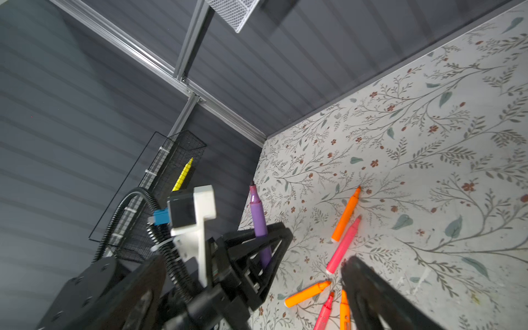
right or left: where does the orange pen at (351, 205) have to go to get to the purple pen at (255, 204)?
Left
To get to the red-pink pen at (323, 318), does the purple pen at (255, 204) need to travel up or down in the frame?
Down
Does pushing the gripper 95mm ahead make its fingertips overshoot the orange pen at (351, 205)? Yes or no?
No
